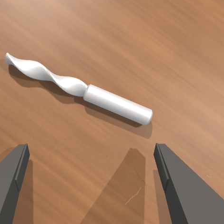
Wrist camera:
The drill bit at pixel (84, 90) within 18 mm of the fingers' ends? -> No.
